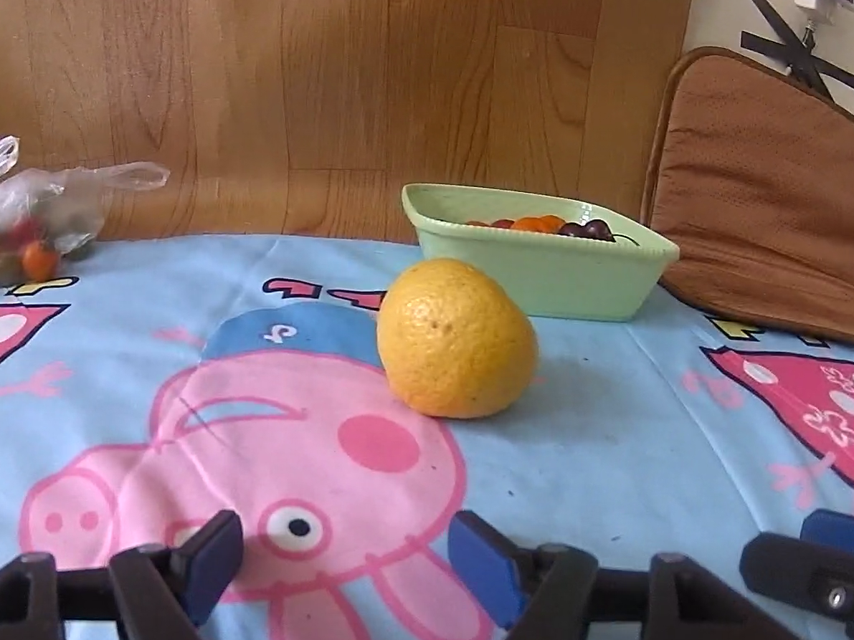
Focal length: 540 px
(1) If the column index for the large orange fruit near (457, 337) were accidentally copied from the wood-grain panel near (312, 71), would it be too small or too large, with columns numbered left to right?
Solution: too small
(2) If a cursor that belongs on the wood-grain panel near (312, 71) sat on the large orange fruit near (457, 337) instead, which way would it be off, right or left?
Solution: right
(3) Which statement about distance from the camera is false: the wood-grain panel near (312, 71) is nearer or the large orange fruit near (457, 337) is nearer?
Solution: the wood-grain panel is nearer
